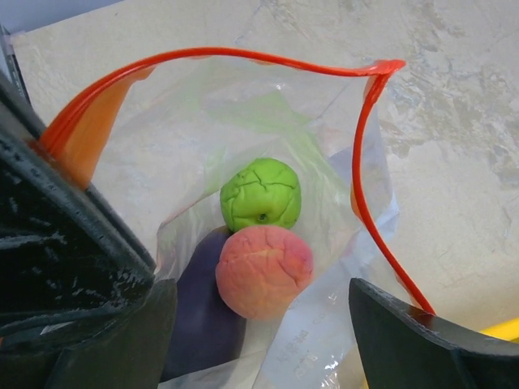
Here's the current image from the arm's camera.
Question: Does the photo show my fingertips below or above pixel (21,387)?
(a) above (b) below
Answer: a

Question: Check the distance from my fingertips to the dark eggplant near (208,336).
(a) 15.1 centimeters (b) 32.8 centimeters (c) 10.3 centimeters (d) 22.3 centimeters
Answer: c

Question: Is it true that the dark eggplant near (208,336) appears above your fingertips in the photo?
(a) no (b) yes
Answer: a

